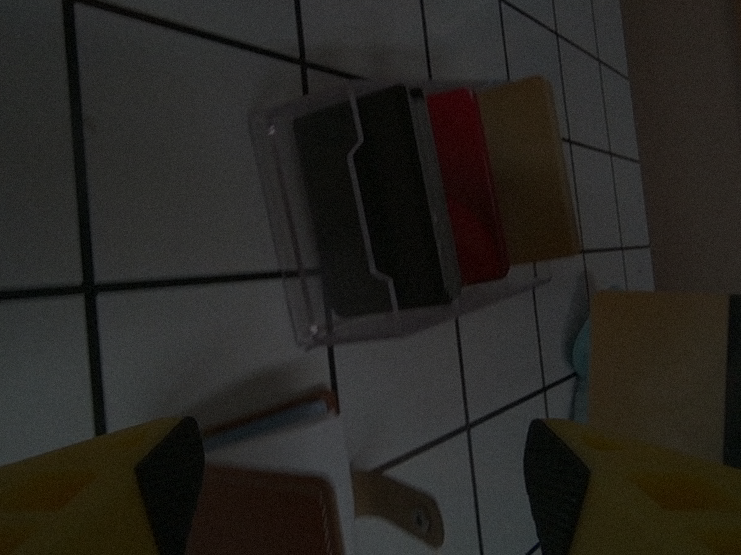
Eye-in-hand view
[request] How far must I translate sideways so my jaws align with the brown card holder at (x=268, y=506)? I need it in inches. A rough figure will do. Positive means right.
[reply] -1
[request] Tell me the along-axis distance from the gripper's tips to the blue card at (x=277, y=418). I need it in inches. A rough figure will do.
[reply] 3
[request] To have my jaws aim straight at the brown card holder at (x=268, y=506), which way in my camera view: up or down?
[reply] down
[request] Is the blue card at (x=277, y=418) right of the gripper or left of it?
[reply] left
